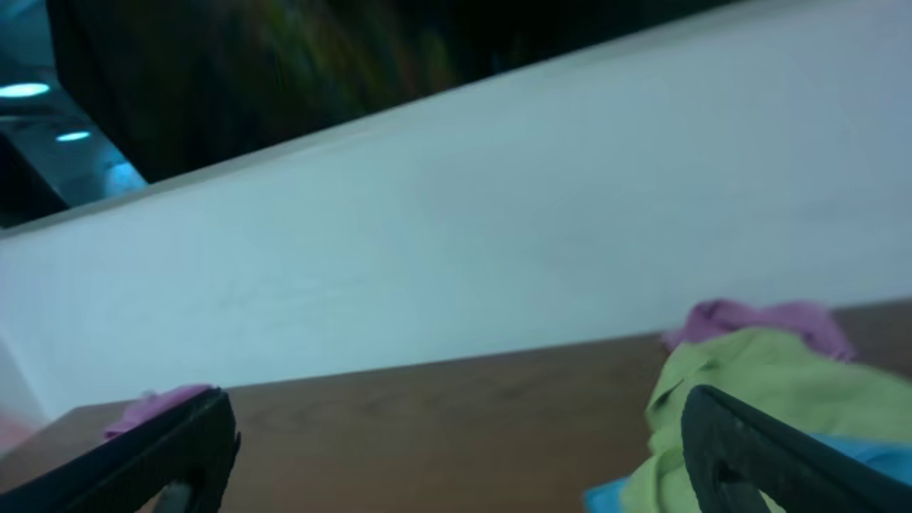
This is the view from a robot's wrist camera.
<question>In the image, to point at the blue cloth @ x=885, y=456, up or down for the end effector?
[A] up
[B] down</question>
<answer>B</answer>
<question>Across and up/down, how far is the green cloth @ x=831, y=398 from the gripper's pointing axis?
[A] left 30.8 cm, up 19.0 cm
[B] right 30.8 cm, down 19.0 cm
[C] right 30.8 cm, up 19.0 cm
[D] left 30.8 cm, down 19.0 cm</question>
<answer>B</answer>
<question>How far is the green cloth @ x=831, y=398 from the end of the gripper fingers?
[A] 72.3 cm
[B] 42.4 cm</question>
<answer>B</answer>
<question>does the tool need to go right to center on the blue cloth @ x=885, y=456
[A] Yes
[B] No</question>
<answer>A</answer>
